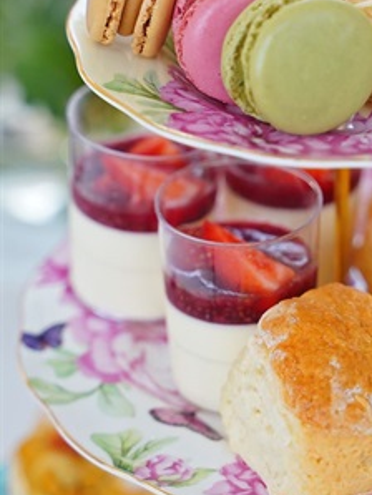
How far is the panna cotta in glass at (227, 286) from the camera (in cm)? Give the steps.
Edges: (230, 160), (216, 411)
Physical size ≈ 8.6 cm
Size in pixels = √((230 − 216)² + (411 − 160)²) = 251 px
Focal length ≈ 2120 px
Depth = focal length × physical size / size in pixels = 2120 × 8.6 / 251 = 72.6 cm
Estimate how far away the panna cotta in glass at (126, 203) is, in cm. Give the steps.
Edges: (132, 121), (95, 311)
Physical size ≈ 7.2 cm
Size in pixels = √((132 − 95)² + (311 − 121)²) = 194 px
Depth = focal length × physical size / size in pixels = 2120 × 7.2 / 194 = 78.7 cm
